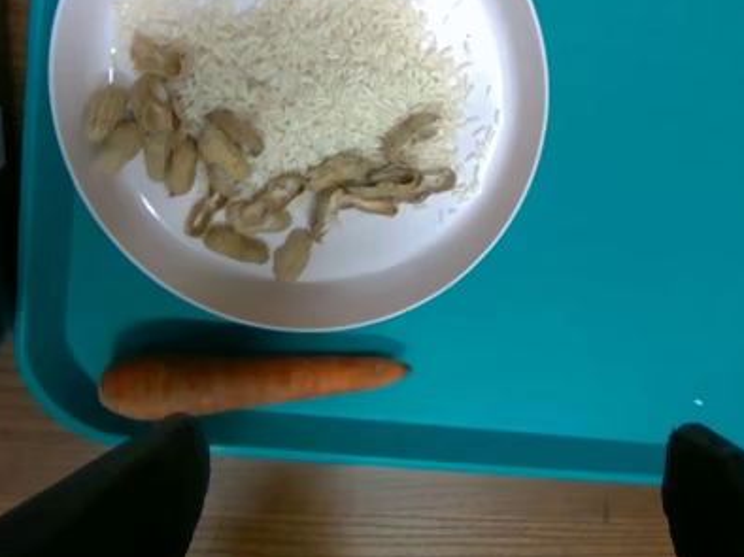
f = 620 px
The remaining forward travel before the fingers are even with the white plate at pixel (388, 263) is 168 mm.
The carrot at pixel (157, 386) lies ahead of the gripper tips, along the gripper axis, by 126 mm.
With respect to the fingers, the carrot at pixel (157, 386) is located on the left.
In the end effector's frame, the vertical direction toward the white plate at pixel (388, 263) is down.
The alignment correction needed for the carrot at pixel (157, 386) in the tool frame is 115 mm left and 96 mm down.
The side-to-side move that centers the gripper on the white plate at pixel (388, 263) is 22 mm left.
